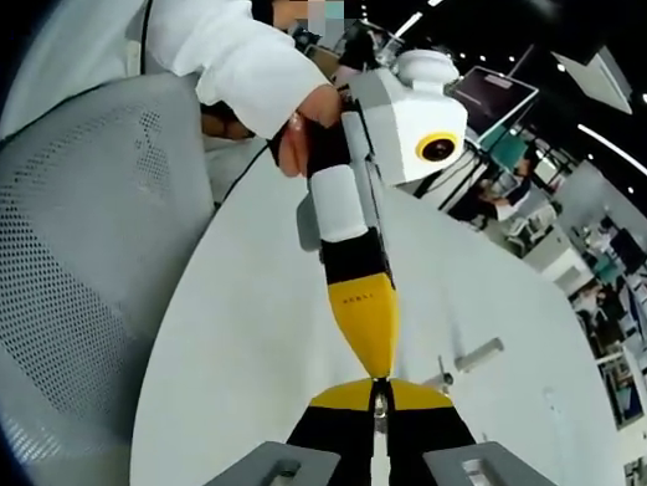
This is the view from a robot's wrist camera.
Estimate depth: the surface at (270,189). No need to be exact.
15 in

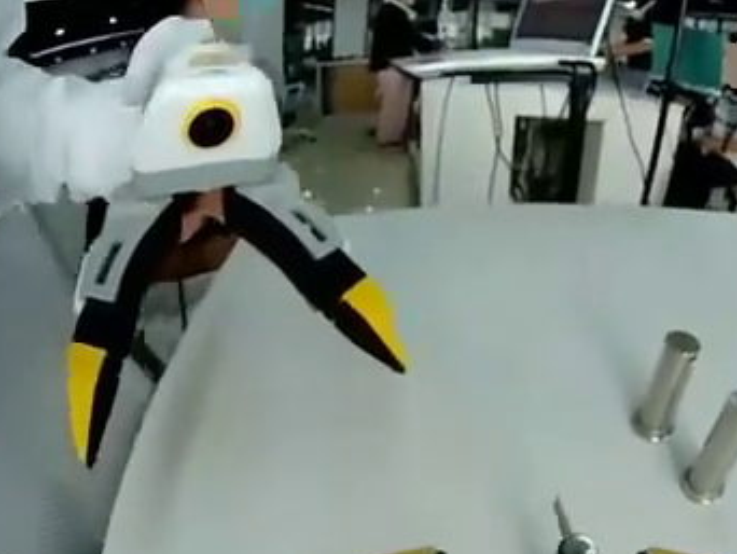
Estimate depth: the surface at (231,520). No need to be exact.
8 in

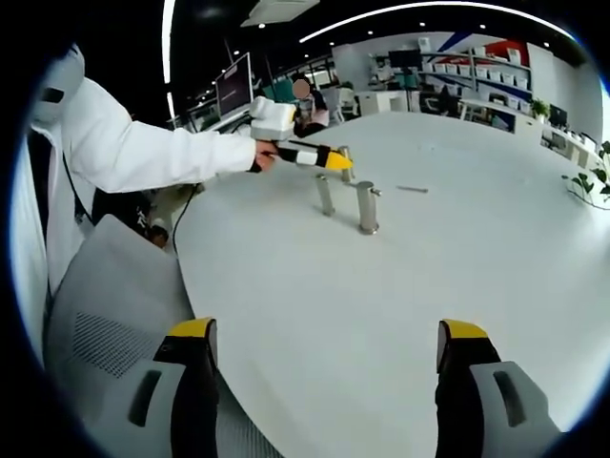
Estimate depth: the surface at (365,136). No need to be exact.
23 in

